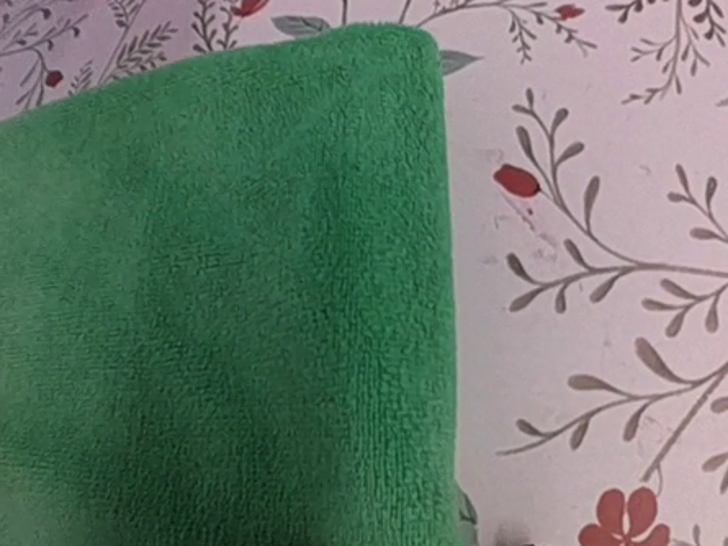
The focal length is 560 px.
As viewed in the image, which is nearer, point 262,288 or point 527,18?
point 262,288

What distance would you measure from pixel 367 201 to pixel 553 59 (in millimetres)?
69

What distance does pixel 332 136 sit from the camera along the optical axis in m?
0.119

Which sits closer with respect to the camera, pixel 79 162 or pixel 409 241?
pixel 409 241

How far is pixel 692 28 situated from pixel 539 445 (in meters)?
0.125

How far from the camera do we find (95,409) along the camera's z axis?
11.0 cm

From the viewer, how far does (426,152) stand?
0.113m

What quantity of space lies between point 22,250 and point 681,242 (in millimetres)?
163

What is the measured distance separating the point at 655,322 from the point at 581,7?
95mm

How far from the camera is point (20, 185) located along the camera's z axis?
0.140 metres

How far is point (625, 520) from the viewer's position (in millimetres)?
91

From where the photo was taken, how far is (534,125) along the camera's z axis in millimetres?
128

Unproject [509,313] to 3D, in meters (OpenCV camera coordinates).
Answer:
(0.030, 0.008, 0.112)

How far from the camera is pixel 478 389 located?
0.353ft

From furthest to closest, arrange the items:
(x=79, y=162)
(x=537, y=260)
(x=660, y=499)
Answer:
(x=79, y=162), (x=537, y=260), (x=660, y=499)

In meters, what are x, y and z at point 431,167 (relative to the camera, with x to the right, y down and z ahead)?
(0.014, -0.022, 0.112)

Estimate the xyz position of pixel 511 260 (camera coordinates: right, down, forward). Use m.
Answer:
(0.031, -0.003, 0.116)

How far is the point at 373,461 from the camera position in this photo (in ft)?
0.303

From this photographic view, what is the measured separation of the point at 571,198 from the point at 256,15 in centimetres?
11.4

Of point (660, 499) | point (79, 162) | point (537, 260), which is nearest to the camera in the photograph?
point (660, 499)

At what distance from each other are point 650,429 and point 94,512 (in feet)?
0.381

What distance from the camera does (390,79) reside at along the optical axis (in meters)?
0.121
